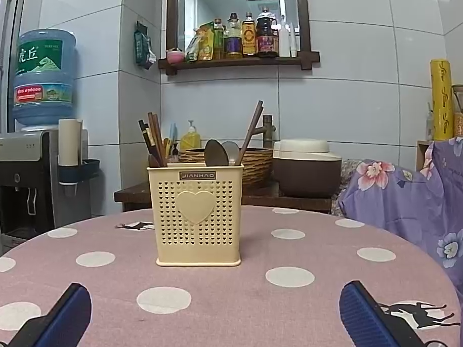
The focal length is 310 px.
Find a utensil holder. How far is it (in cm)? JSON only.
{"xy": [196, 199], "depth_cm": 45.4}
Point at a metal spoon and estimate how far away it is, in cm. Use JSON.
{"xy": [215, 156], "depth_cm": 47.1}
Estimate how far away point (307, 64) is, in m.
1.28
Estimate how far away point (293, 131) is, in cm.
139.6
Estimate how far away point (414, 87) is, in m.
1.20
